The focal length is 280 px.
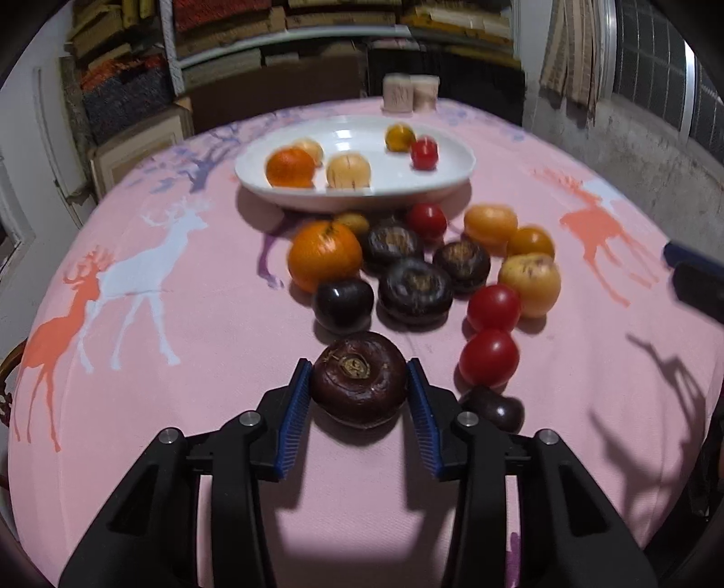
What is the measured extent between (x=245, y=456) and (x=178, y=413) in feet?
0.301

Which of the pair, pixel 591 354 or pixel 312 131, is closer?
pixel 591 354

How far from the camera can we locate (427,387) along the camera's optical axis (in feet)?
0.316

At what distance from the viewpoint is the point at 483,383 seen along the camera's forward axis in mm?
114

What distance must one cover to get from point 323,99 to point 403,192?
1289 mm

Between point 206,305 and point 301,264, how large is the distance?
0.078m

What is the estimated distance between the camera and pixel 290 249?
0.525 ft

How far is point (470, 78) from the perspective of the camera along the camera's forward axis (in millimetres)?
1100

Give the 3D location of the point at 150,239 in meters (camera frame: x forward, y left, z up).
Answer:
(0.228, 0.219, 0.062)

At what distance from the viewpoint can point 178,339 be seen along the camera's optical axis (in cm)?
15.2

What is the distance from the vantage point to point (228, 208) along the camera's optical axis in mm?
257

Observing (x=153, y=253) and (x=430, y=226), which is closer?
(x=430, y=226)

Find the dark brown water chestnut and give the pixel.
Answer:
(360, 379)

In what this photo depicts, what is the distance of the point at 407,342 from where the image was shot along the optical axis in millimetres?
151

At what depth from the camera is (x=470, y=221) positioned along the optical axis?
0.623 ft

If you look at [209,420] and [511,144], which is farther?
[511,144]

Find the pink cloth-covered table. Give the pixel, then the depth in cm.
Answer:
[181, 362], 14.1 cm

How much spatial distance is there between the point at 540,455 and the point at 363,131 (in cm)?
40.9

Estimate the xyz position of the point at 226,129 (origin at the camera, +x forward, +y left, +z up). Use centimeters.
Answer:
(51.1, 30.6, 39.5)
